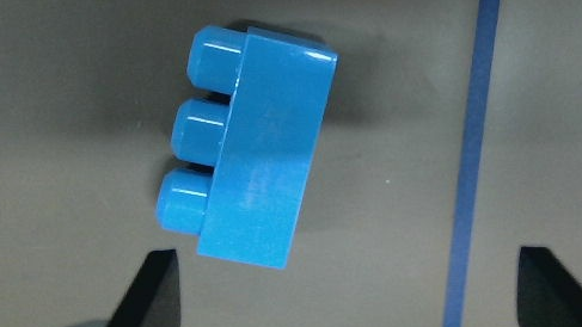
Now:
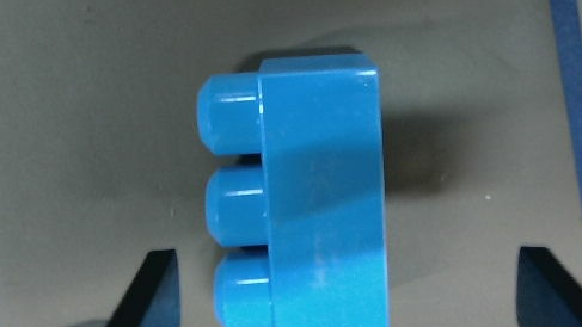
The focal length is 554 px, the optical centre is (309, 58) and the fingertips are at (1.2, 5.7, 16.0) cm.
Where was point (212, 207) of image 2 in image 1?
[179, 125]
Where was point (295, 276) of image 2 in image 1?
[229, 195]
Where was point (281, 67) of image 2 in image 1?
[264, 34]
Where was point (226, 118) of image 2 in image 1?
[212, 60]
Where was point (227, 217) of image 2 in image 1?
[189, 136]
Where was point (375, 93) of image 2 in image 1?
[330, 75]
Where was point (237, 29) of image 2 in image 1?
out of view
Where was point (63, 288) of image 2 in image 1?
[29, 160]
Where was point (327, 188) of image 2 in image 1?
[273, 134]
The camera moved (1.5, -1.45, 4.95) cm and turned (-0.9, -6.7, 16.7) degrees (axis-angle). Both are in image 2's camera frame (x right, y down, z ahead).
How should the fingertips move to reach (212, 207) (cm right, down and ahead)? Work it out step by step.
In image 1: (179, 125)
Lens distortion: small
Corrected for the turn = (179, 125) rotated by (0.9, 6.7, -16.7) degrees = (268, 140)
Disparity in y = 140 - 207 = -67 px
Pixels from centre = 140 - 58 = 82 px
Depth = (focal length × move down - pixels from centre × move ahead) / disparity = (554 × (-1.45) - 82 × 4.95) / (-67) = (-803.3 - 405.9) / (-67) = -1209.2 / (-67) = 18.0 cm
Right of the camera = (x - centre x) × depth / focal length = (212 - 309) × 18.0 / 554 = -3.2 cm
Down from the camera = (y - centre y) × depth / focal length = (207 - 58) × 18.0 / 554 = 4.8 cm
Offset = (right, down, depth) - fingertips = (-3.2, 4.8, 18.0) - (1.2, 5.7, 16.0) = (-4.4, -0.9, 2.0) cm
Between the fingers? no
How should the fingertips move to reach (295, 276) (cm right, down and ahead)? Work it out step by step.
In image 1: (229, 195)
Lens distortion: small
Corrected for the turn = (229, 195) rotated by (0.9, 6.7, -16.7) degrees = (335, 193)
Disparity in y = 193 - 276 = -83 px
Pixels from centre = 193 - 58 = 135 px
Depth = (focal length × move down - pixels from centre × move ahead) / disparity = (554 × (-1.45) - 135 × 4.95) / (-83) = (-803.3 - 668.25) / (-83) = -1471.55 / (-83) = 17.7 cm
Right of the camera = (x - centre x) × depth / focal length = (295 - 309) × 17.7 / 554 = -0.4 cm
Down from the camera = (y - centre y) × depth / focal length = (276 - 58) × 17.7 / 554 = 7.0 cm
Offset = (right, down, depth) - fingertips = (-0.4, 7.0, 17.7) - (1.2, 5.7, 16.0) = (-1.6, 1.3, 1.7) cm
Between the fingers? no
